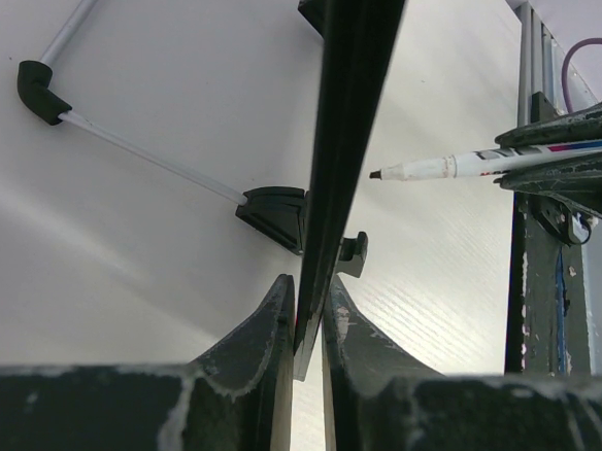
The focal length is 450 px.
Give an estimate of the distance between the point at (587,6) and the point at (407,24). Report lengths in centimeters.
About 43.9cm
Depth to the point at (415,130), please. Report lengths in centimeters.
About 34.0cm
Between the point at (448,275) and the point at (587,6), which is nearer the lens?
The point at (448,275)
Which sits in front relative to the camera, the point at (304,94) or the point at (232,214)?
The point at (232,214)
